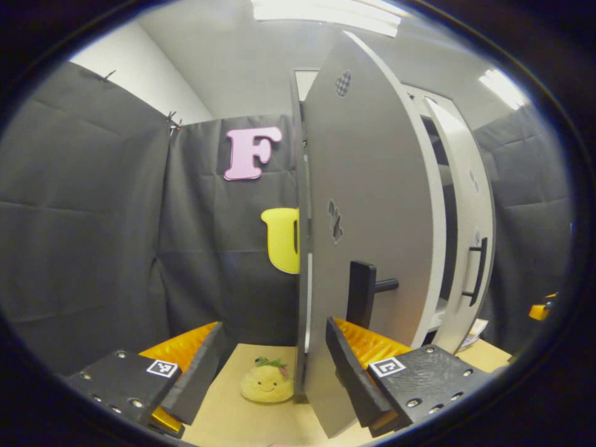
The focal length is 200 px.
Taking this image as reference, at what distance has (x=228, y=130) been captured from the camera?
961mm

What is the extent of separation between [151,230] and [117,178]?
342 millimetres

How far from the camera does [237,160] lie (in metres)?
0.941

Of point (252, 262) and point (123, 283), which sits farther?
point (252, 262)

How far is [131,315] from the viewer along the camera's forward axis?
51.9cm

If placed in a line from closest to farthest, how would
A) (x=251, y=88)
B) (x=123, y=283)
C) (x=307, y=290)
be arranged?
(x=307, y=290), (x=123, y=283), (x=251, y=88)

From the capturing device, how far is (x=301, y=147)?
386 millimetres

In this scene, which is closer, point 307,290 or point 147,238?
point 307,290

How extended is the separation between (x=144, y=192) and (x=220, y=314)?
2.563 feet

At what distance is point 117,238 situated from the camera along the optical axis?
54.7cm

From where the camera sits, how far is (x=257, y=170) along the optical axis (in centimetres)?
94.3

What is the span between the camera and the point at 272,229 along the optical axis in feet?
2.997

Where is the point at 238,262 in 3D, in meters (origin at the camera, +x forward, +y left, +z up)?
(0.890, 0.280, -0.213)

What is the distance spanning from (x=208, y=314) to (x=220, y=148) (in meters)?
0.993

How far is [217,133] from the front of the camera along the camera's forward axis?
95.1 cm

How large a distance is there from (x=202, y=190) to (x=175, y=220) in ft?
0.726

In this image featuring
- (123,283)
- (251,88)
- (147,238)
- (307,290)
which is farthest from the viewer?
(251,88)

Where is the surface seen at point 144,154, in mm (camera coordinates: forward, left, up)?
(717, 758, 405)

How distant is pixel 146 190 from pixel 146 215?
0.146 metres

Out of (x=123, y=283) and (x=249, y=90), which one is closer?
(x=123, y=283)

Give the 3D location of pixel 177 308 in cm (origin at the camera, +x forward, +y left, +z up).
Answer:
(77.6, 59.4, -49.4)

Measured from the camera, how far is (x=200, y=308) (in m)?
0.813

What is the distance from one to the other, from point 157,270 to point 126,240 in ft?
0.834
